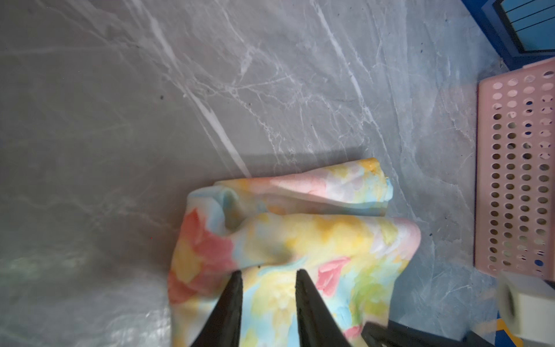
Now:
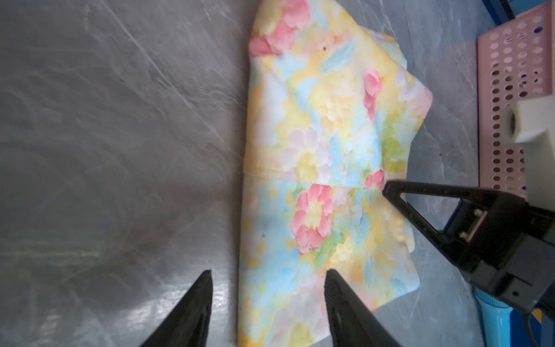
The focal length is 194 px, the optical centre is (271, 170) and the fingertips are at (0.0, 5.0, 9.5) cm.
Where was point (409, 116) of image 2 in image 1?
[392, 262]
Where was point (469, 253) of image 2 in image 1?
out of view
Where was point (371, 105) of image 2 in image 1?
[332, 278]
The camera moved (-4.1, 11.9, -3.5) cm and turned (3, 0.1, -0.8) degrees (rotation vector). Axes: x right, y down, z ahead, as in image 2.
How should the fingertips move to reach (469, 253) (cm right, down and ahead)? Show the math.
Same point in image 1: out of view, so can't triangulate
Depth by eye: about 15.7 cm
Right of the camera: about 16.0 cm
Down from the camera: about 6.3 cm
From the fingertips = (right, down, depth) - fingertips = (16.0, 6.3, 15.7) - (0.0, 5.0, 9.5) = (16.0, 1.3, 6.2) cm
Between the fingers? no
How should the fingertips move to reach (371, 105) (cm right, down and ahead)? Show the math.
Same point in image 1: (332, 278)
Lens distortion: small
Corrected for the turn = (332, 278) rotated by (-3, -0.1, 0.8) degrees = (332, 293)
Parallax in y = 293 - 105 = 188 px
Pixels from centre = 293 - 170 = 123 px
Depth = (focal length * move down - pixels from centre * move ahead) / parallax = (194 * 11.9 - 123 * (-3.5)) / 188 = (2308.6 - (-430.5)) / 188 = 2739.1 / 188 = 14.6 cm
Right of the camera: about 7.5 cm
Down from the camera: about -4.5 cm
From the fingertips = (right, down, depth) - fingertips = (7.5, -4.5, 14.6) - (0.0, 5.0, 9.5) = (7.5, -9.5, 5.1) cm
Between the fingers? no
